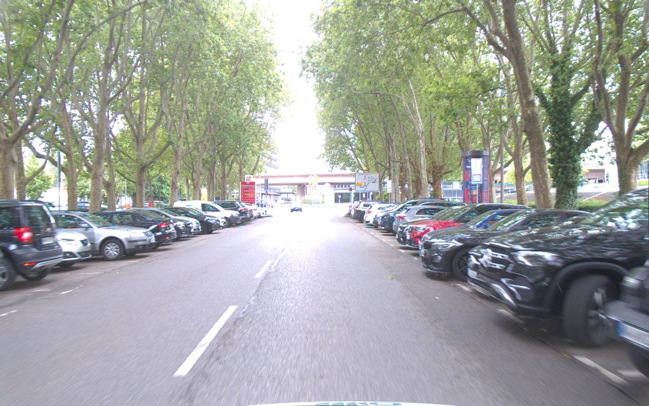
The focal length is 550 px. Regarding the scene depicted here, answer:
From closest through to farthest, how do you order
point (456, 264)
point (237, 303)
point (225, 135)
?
point (237, 303) < point (456, 264) < point (225, 135)

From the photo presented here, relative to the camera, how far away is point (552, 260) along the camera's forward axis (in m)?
6.03

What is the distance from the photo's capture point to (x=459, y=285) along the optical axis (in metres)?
10.1

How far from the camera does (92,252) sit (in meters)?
14.4

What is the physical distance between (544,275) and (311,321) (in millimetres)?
2845

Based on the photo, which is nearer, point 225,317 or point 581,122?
point 225,317

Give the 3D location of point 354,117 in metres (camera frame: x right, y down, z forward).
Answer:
(2.90, -9.10, 63.81)

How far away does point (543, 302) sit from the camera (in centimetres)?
600

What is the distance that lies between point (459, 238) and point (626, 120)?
19947 mm

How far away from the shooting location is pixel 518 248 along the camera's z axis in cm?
630

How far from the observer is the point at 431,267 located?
11.3m

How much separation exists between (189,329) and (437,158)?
195ft

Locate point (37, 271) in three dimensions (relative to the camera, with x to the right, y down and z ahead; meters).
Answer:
(-5.76, 1.34, 10.74)

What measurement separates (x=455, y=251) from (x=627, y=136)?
63.7ft

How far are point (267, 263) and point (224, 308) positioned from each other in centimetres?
566

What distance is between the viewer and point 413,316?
24.0ft

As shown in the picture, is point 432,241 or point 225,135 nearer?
point 432,241

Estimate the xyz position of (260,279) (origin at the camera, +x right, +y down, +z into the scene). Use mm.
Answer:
(-1373, 1496, 10777)

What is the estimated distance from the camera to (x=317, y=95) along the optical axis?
55.0 m

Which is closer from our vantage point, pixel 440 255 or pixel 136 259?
pixel 440 255

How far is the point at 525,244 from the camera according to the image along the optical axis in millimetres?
6367

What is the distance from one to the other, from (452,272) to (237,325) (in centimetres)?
527

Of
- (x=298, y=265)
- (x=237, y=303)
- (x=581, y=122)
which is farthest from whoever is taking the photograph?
(x=581, y=122)
